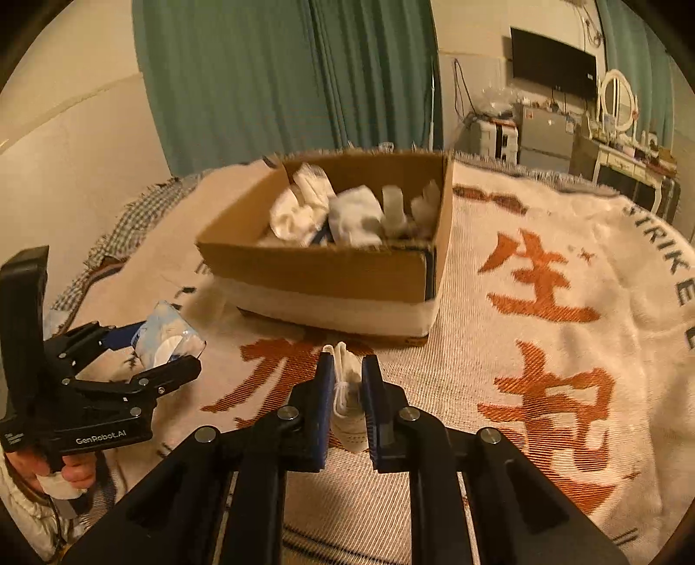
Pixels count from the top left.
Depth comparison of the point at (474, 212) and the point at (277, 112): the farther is the point at (277, 112).
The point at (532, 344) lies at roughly 20 centimetres from the camera.
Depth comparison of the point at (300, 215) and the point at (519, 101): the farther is the point at (519, 101).
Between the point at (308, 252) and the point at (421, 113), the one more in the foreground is the point at (308, 252).
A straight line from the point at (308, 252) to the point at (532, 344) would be 22 centimetres long.
